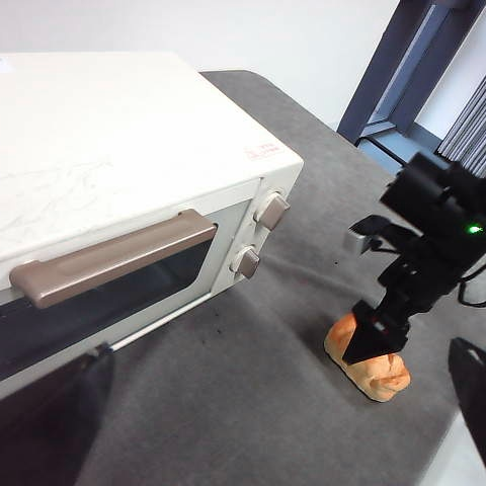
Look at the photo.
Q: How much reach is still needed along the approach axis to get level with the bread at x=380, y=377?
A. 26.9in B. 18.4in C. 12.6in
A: C. 12.6in
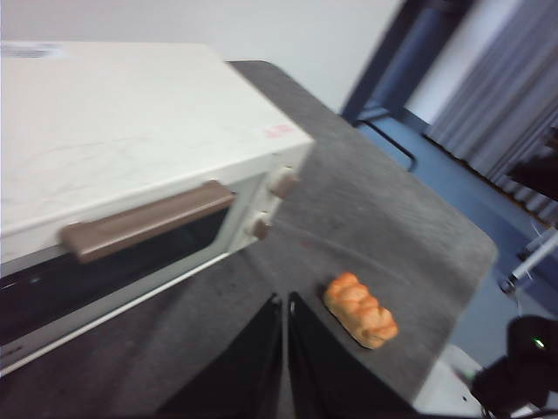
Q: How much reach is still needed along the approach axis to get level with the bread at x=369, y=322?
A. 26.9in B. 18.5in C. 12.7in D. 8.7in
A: C. 12.7in
